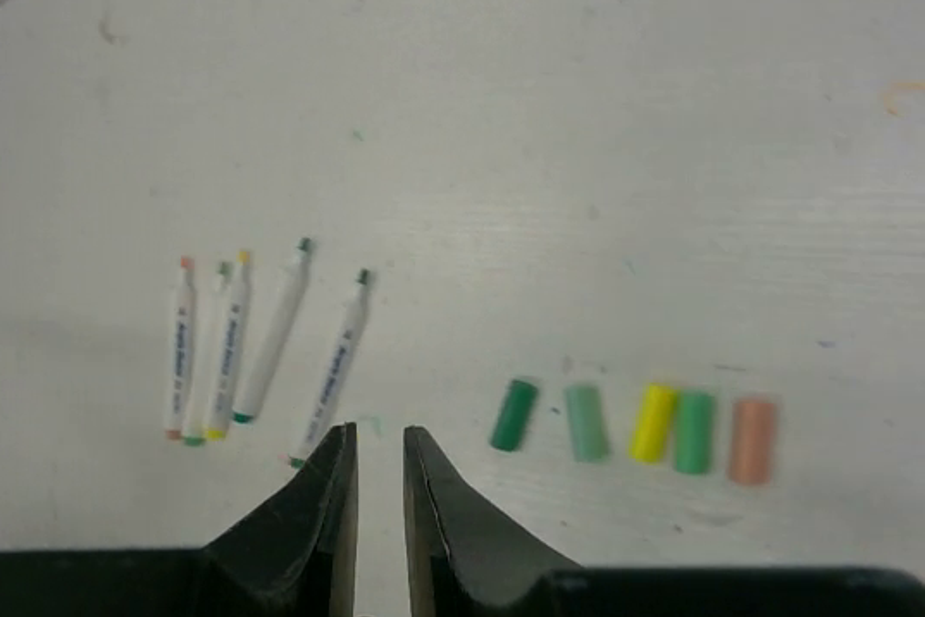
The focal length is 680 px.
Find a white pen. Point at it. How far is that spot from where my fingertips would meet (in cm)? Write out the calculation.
Where the fingertips would meet: pixel (381, 413), depth ≈ 14.9 cm
White pen: pixel (295, 276), depth ≈ 36.2 cm
Ahead = object depth − fingertip depth = 36.2 − 14.9 = 21.3 cm
Right of the fingertips ≈ -4.8 cm
Down from the fingertips ≈ -4.7 cm
Total distance = √(ahead² + right² + down²) = √(21.3² + (-4.8)² + (-4.7)²) = 22.3 cm
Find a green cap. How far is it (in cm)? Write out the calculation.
Location: (583, 397)
Edge pixels: (579, 385), (593, 461)
Apparent span = √((593 − 579)² + (461 − 385)²) = 77 px
True span ≈ 3.2 cm
Distance = focal length × true span ÷ apparent span = 680 × 3.2 ÷ 77 = 28.3 cm
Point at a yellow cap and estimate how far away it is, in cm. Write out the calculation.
Location: (658, 402)
Edge pixels: (644, 460), (664, 385)
Apparent span = √((664 − 644)² + (460 − 385)²) = 78 px
True span ≈ 3.0 cm
Distance = focal length × true span ÷ apparent span = 680 × 3.0 ÷ 78 = 26.2 cm
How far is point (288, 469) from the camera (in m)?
0.375
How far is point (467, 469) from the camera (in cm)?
31.6
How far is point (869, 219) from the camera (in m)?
0.232
